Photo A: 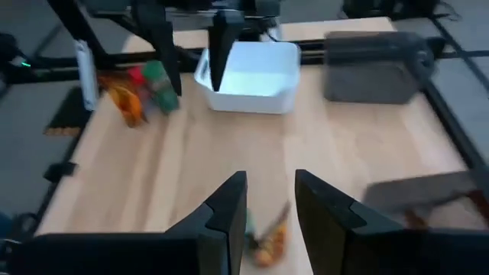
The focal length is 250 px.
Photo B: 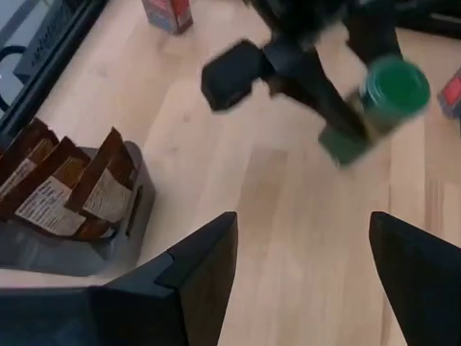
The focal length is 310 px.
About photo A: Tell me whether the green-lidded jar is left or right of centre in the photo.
left
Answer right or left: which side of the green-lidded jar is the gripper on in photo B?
left
